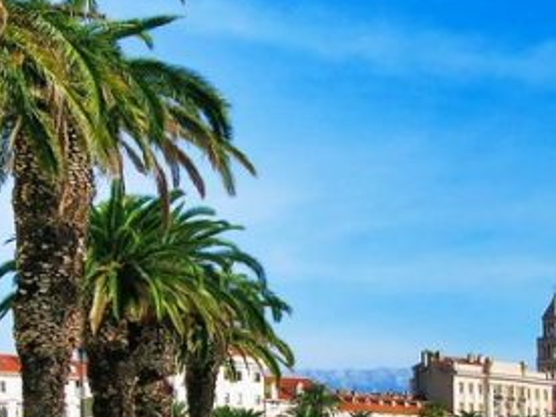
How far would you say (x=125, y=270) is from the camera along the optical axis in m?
40.6

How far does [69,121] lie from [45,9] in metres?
4.56

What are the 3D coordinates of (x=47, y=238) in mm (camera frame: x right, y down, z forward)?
(-4432, 580, 30449)

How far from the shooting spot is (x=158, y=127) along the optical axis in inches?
1104

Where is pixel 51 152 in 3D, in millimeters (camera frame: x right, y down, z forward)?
(-3620, -901, 25268)

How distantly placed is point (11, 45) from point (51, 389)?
885 cm

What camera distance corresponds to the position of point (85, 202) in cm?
3125

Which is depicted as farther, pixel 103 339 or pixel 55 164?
pixel 103 339

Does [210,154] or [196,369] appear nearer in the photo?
[210,154]

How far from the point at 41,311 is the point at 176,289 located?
10.8 meters

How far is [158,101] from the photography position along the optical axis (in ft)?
93.1

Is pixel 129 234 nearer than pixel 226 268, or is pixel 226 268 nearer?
pixel 129 234

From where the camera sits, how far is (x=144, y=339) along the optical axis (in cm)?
4366

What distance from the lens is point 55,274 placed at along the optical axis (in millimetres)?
30550

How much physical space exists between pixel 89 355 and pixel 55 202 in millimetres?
10525

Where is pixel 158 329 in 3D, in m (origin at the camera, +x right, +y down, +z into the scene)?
(-3.31, 3.34, 43.88)

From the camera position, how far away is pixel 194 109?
3257 cm

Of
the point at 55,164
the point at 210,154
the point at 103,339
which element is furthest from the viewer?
the point at 103,339

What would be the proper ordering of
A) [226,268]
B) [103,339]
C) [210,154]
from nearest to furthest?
[210,154]
[103,339]
[226,268]

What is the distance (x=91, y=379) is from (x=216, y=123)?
11.0 metres

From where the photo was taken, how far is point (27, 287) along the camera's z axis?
30631mm

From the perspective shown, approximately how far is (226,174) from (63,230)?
4466 millimetres

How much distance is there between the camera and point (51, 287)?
30.5 m
